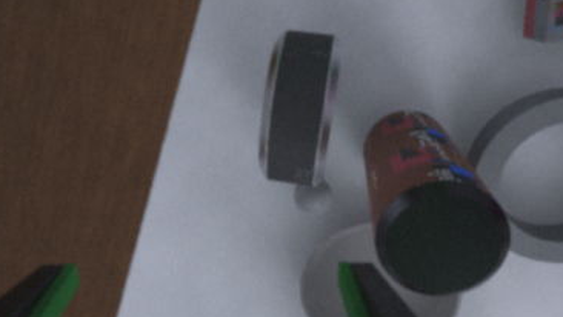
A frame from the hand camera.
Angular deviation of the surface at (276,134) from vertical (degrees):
84
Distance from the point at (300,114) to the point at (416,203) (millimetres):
74
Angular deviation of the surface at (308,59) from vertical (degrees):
40
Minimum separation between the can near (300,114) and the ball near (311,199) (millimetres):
15
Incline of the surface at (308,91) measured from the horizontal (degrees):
25
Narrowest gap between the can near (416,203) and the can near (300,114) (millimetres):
24
